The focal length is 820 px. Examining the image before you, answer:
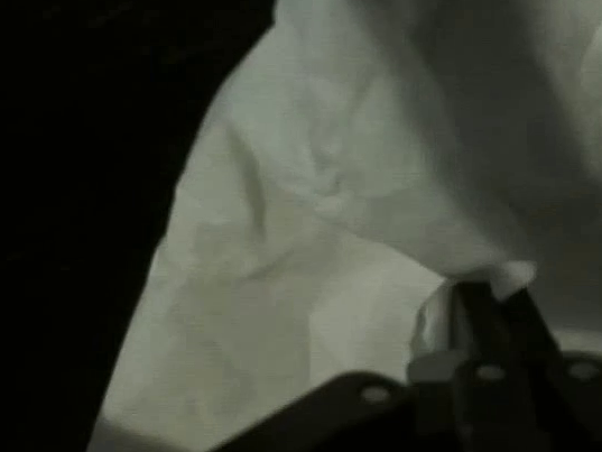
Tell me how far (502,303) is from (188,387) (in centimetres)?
10.3

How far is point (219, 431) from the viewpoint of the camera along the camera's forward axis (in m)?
0.234

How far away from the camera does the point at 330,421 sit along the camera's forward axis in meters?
0.112

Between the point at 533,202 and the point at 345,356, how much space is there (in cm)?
6.3

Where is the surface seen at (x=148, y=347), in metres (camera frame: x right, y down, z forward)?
(-0.040, 0.032, 0.219)

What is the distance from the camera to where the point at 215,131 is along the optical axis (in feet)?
0.575

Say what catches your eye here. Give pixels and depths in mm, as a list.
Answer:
- thin whitish paper towel (340, 117): 160 mm

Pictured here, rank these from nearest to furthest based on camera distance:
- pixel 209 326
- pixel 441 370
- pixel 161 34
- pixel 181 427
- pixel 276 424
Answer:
pixel 276 424 < pixel 441 370 < pixel 161 34 < pixel 209 326 < pixel 181 427

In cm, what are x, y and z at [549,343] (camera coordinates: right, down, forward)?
(4.3, 2.0, 13.9)

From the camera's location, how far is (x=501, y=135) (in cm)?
16.6

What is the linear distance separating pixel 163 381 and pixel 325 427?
0.407ft

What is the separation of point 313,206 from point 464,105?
0.127 ft

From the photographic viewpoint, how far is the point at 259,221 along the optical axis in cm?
18.8

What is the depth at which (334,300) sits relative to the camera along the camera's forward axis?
19.9 centimetres

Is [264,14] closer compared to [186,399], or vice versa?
[264,14]

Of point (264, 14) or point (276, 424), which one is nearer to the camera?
point (276, 424)

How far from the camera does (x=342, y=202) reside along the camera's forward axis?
17.2 cm

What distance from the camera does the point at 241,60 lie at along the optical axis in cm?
16.5
